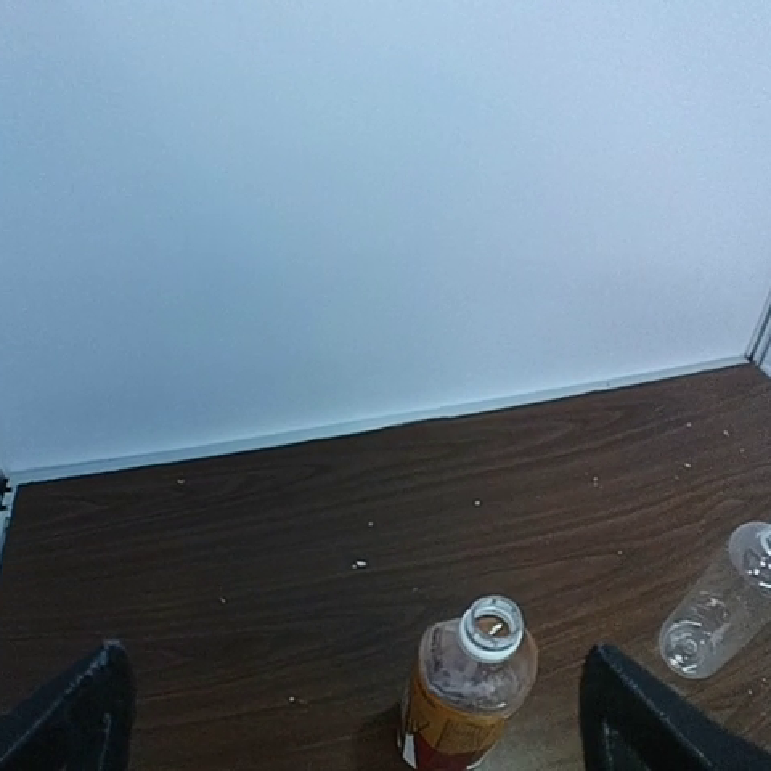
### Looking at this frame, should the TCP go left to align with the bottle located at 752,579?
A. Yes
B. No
B

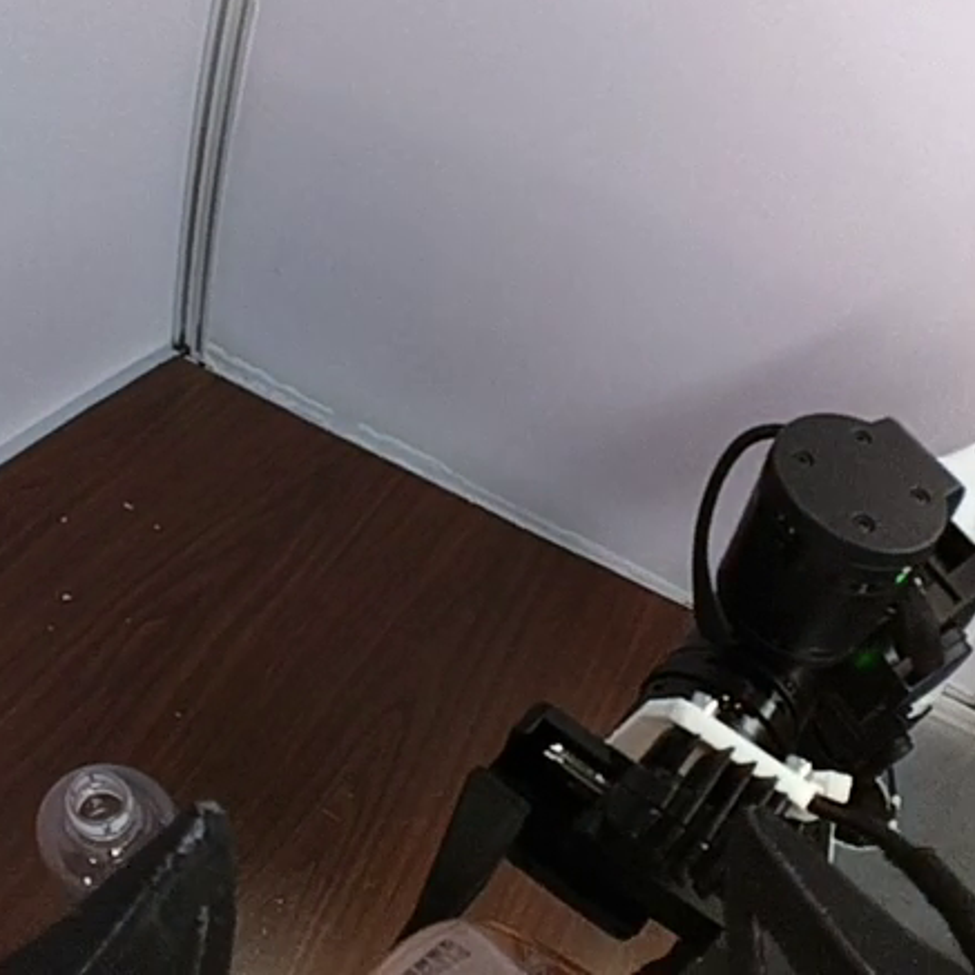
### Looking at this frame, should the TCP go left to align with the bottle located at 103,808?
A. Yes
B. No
A

